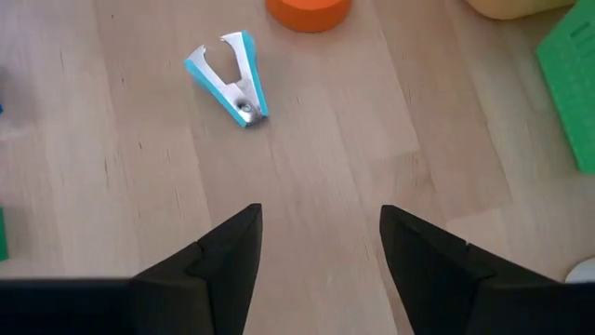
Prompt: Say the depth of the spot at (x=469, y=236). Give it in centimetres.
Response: 18.7 cm

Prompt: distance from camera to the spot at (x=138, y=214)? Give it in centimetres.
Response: 18.8 cm

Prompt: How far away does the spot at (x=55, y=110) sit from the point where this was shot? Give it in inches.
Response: 7.8 in

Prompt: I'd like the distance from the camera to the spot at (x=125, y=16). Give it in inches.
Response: 8.1 in

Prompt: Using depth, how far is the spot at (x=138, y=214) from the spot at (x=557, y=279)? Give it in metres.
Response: 0.263 m

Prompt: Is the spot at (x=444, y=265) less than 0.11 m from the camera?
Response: yes

